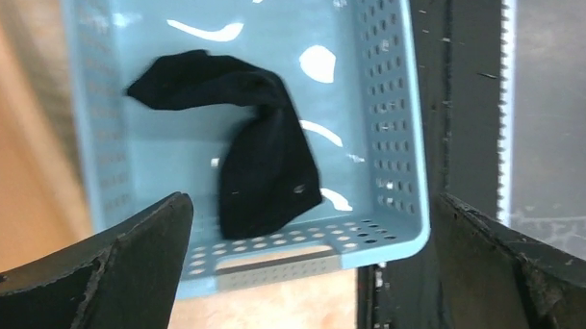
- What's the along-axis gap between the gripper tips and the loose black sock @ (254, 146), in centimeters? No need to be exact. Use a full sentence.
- Along the gripper's pointing direction, the loose black sock @ (254, 146) lies ahead of the fingertips by 12 centimeters.
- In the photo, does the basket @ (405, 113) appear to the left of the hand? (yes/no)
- No.
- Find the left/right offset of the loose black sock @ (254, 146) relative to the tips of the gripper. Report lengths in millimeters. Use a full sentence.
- The lateral move that lines the hand up with the loose black sock @ (254, 146) is 42 millimeters left.
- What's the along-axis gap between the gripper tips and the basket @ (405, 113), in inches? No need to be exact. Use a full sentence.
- The along-axis distance from the fingertips to the basket @ (405, 113) works out to 5 inches.
